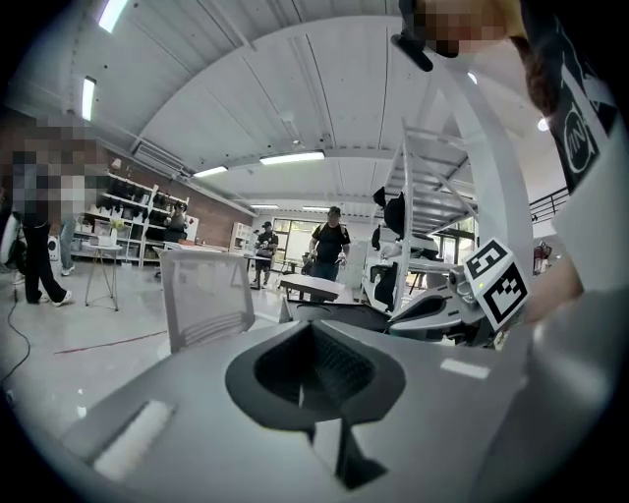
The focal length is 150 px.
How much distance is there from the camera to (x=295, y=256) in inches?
191.36

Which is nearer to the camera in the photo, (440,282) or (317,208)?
(440,282)

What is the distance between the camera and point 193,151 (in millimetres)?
2612

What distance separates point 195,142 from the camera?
7.601 feet

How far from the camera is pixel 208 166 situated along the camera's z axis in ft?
10.985

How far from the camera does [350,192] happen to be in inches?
158.51

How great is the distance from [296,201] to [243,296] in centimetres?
430.1

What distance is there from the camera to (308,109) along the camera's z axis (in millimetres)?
1637

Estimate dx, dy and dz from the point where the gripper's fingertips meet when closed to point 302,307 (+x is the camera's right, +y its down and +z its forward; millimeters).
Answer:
(-26, 88, 226)

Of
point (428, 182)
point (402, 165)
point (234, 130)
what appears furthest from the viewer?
point (234, 130)

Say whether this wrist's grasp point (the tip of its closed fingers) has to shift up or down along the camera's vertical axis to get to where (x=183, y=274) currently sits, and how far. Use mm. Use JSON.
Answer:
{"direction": "down", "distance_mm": 53}

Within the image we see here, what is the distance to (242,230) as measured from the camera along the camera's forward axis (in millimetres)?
4749

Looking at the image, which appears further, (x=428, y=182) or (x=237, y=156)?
(x=237, y=156)

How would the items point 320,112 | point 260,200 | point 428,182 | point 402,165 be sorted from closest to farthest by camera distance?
1. point 402,165
2. point 428,182
3. point 320,112
4. point 260,200

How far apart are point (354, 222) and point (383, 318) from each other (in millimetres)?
5009

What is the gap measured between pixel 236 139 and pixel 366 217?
441.7cm

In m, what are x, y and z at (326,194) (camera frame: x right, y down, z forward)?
(0.512, -1.622, 4.334)

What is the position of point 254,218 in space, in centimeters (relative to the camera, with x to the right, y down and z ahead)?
(-208.1, -107.3, 528.1)

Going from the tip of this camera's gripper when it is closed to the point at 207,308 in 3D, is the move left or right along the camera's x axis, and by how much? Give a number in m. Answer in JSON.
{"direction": "left", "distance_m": 0.446}

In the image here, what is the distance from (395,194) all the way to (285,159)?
1.869 meters

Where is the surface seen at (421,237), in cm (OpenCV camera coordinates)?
(84.4, -7.6, 97.0)

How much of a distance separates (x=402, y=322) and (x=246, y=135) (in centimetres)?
326.8

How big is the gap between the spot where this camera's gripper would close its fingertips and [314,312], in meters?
0.225

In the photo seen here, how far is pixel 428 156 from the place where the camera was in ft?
2.960

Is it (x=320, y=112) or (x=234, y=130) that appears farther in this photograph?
(x=234, y=130)

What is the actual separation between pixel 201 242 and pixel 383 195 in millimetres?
4986

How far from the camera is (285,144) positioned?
247.5cm
